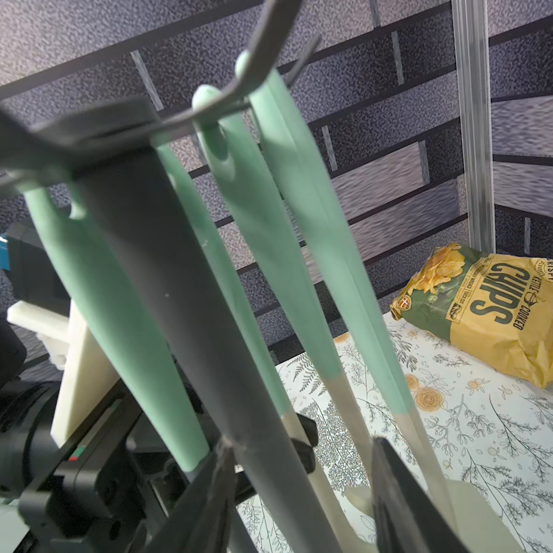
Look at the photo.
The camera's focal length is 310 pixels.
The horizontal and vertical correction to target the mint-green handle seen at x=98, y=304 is 5 centimeters to the left and 5 centimeters up.
